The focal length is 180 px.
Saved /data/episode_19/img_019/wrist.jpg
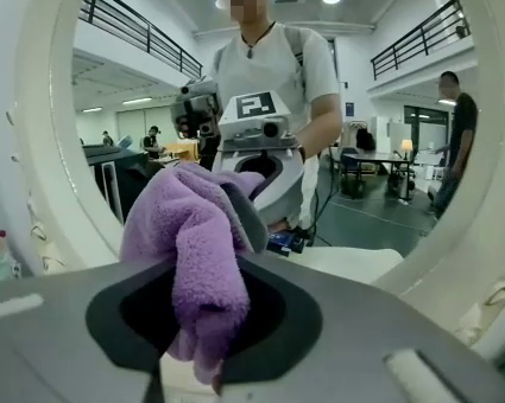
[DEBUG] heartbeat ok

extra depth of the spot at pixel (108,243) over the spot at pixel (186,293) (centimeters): 9.0
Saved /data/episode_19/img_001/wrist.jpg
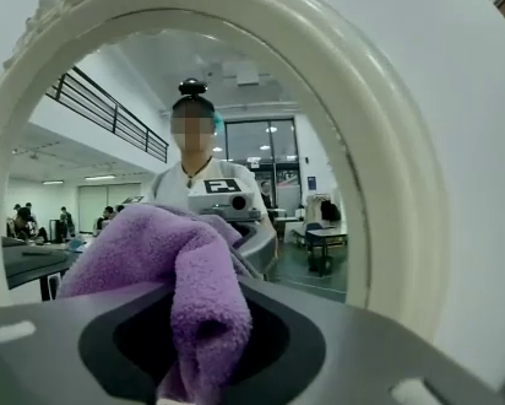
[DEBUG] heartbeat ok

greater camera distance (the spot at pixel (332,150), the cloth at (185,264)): spot at pixel (332,150)
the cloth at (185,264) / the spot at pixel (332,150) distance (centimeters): 12.4
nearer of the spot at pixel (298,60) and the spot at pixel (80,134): spot at pixel (298,60)
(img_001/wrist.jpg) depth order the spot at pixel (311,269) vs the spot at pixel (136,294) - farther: spot at pixel (311,269)
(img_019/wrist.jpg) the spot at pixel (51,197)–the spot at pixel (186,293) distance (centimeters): 19.2
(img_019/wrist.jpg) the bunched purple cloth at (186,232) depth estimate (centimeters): 8.9
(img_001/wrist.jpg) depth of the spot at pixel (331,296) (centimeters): 263.2
